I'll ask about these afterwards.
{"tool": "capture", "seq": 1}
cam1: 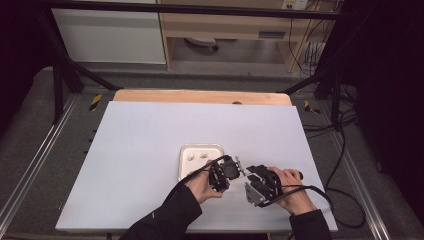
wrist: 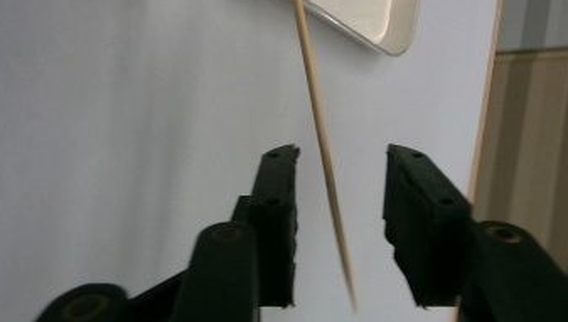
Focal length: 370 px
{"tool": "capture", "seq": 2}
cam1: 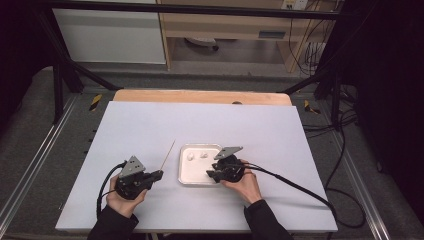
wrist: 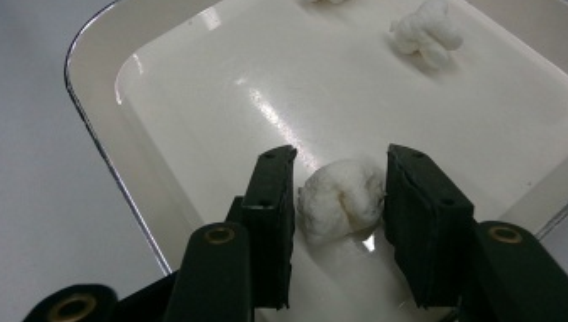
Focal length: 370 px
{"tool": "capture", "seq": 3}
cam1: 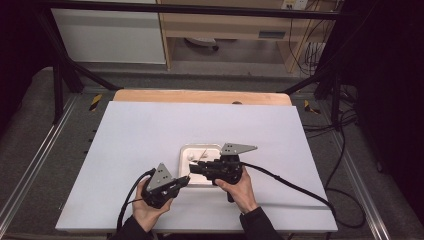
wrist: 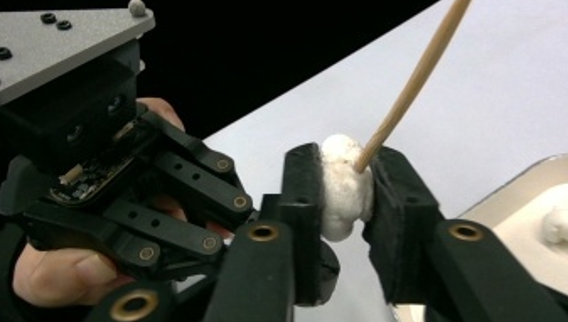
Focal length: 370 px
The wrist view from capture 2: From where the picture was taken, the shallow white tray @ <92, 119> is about 5 inches away.
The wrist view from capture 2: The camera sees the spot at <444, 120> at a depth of 5 inches.
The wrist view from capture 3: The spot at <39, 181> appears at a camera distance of 6 inches.
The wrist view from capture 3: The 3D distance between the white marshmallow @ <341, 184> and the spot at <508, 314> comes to 2 inches.
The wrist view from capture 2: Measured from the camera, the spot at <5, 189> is 5 inches away.
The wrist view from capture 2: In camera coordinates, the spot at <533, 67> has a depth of 5 inches.
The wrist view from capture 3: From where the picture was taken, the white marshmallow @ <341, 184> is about 4 inches away.
